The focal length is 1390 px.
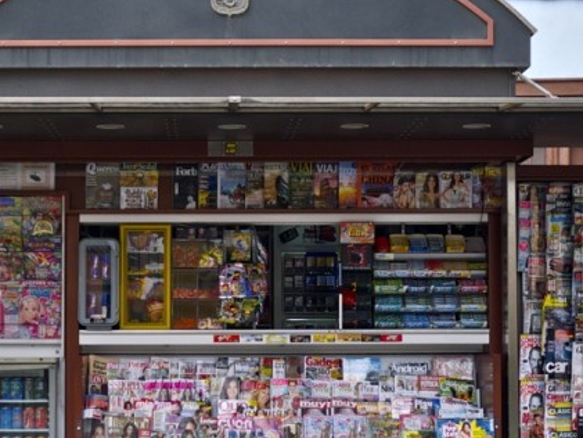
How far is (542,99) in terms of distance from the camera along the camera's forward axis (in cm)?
814

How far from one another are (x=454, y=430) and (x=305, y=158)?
204 centimetres

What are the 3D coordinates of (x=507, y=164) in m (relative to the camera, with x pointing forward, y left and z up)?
(9.23, -1.41, 0.35)

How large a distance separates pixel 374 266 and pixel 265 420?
126 cm

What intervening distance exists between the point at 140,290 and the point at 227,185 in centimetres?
92

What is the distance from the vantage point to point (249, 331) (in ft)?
30.2

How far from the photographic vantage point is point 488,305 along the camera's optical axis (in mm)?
9346

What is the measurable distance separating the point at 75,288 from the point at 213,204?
1.09 meters

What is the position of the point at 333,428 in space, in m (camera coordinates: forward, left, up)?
(9.15, -0.27, -1.39)

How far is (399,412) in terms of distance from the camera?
9.23m

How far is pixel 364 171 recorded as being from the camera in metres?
9.30

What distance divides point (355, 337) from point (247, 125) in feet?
5.34

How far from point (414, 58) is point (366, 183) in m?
0.87

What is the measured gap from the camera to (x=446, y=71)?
30.4ft

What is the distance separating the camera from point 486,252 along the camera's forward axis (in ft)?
30.9

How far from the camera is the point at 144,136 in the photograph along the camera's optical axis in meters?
8.97

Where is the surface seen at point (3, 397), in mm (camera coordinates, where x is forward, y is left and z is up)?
(9282, 1957, -1209)

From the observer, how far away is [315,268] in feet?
30.7
